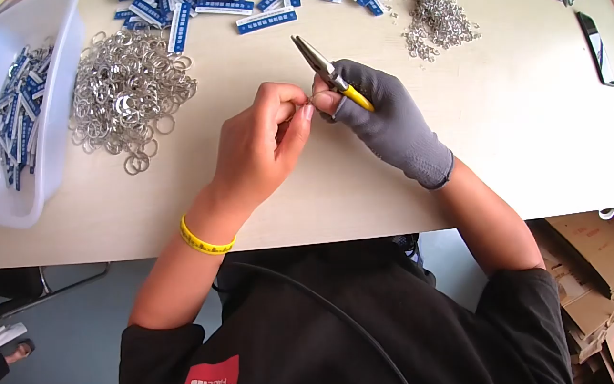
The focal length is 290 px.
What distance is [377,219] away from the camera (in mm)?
336

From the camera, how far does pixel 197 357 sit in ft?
0.761

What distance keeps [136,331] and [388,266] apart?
0.310m

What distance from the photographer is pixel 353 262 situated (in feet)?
1.138

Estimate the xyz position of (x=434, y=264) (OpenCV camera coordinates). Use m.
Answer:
(0.525, 0.276, 1.091)

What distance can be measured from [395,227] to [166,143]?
28.9 centimetres

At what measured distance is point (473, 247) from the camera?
1.041 feet

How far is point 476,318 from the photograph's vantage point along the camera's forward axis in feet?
0.795

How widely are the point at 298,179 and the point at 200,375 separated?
0.223m

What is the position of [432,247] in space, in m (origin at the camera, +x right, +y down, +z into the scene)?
(0.503, 0.202, 1.079)

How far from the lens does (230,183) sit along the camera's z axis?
0.255 metres

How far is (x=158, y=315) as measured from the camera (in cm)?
27.7

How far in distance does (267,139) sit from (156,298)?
213 mm

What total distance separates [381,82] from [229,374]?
11.07 inches

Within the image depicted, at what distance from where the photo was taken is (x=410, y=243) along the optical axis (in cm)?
45.2

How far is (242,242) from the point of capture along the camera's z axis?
333mm

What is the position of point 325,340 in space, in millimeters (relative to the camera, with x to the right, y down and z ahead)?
(18, 125, 227)
